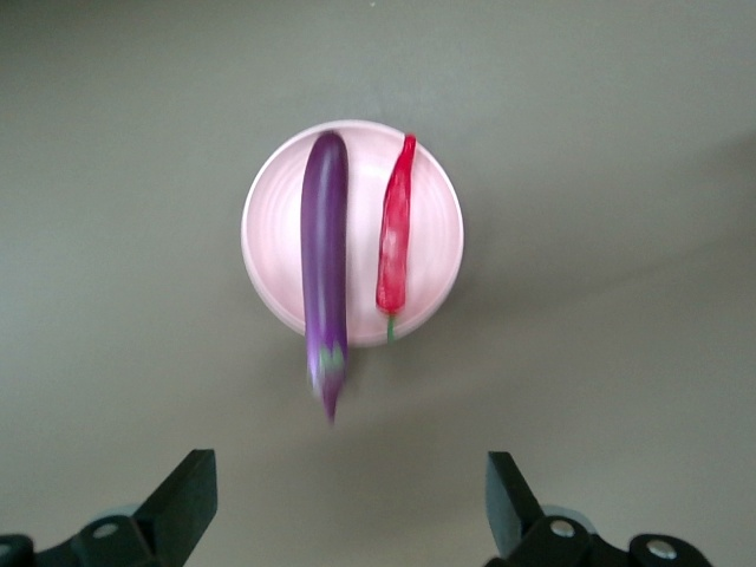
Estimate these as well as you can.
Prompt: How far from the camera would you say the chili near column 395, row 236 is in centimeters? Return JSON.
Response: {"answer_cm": 39.2}

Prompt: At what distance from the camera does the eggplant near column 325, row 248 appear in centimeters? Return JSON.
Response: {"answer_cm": 38.6}

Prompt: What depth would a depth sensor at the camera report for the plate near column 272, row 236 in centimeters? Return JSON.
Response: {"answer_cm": 41.9}

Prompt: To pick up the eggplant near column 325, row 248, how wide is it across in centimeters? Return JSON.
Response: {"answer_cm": 3.7}

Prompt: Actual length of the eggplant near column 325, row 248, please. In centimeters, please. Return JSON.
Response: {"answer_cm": 23.7}

